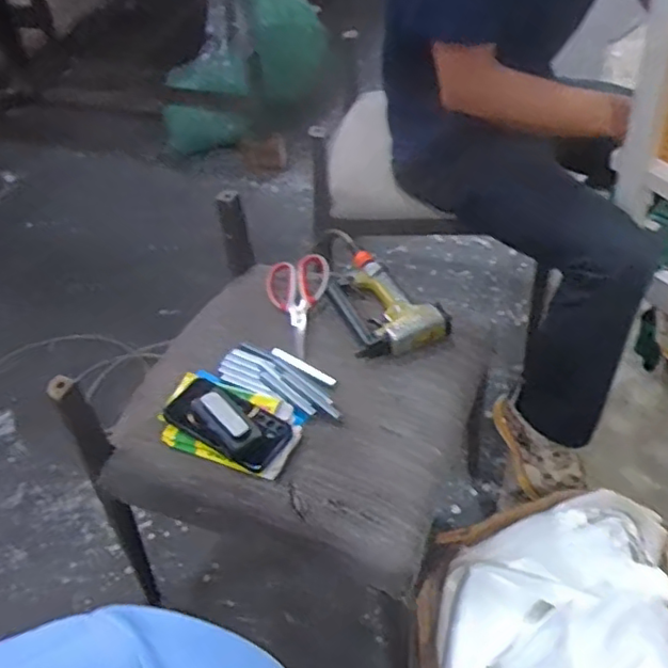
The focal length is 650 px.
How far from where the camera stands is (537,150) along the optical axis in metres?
1.063

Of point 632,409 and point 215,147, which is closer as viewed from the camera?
point 632,409

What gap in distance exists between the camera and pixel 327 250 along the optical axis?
129.9 cm

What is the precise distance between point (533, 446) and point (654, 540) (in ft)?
1.067

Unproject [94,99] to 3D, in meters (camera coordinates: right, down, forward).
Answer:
(-0.946, -0.925, 2.577)

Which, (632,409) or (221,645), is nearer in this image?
(221,645)

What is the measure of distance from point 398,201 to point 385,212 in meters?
0.034

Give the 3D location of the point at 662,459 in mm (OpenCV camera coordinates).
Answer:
(672, 257, 1338)

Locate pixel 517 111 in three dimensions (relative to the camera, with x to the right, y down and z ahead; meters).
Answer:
(0.281, -0.342, 1.003)

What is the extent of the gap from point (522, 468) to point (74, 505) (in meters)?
0.895

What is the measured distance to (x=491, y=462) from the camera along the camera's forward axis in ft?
4.311

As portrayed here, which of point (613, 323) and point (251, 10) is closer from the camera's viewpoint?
point (613, 323)

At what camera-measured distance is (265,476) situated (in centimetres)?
80.0

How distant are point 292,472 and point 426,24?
746 millimetres

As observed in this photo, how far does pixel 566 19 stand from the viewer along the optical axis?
1.083 meters

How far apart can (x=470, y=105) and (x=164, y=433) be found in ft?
2.148

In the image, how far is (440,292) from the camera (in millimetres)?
1675

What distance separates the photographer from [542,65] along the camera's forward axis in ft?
3.739

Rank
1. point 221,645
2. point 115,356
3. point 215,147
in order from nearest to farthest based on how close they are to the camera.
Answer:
point 221,645, point 115,356, point 215,147

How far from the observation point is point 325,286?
1010mm

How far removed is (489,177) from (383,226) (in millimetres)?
214

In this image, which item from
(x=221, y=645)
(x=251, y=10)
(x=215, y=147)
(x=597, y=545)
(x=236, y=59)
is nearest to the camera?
(x=221, y=645)

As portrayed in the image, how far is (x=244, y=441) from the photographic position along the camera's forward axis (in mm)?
799
